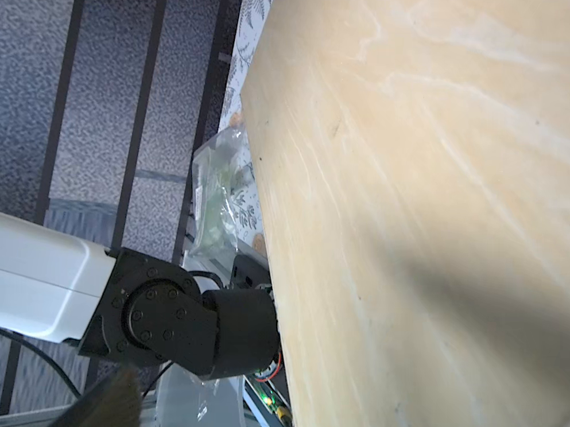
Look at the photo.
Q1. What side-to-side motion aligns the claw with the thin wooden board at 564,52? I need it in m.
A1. right by 0.046m

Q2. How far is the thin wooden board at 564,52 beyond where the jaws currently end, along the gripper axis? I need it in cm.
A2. 1.5cm

